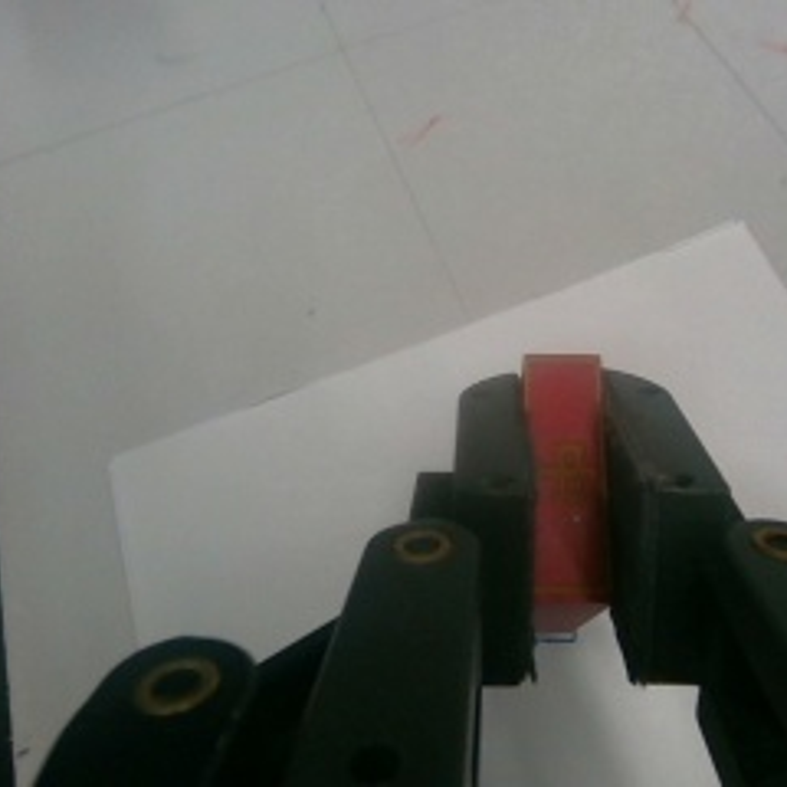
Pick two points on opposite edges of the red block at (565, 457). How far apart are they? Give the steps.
True size: about 3.9 cm
Opposite edges: (561, 354), (572, 629)
Size in the image = sqrt((572 - 561)^2 + (629 - 354)^2) = 275 px
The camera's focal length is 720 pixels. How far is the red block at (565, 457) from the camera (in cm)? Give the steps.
Depth = focal length * true size / size in the image = 720 * 3.9 / 275 = 10.2 cm
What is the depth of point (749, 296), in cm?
15.7
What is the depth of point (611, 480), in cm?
9.0
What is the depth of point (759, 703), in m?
0.062
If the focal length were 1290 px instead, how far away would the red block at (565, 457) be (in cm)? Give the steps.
Depth = focal length * true size / size in the image = 1290 * 3.9 / 275 = 18.3 cm
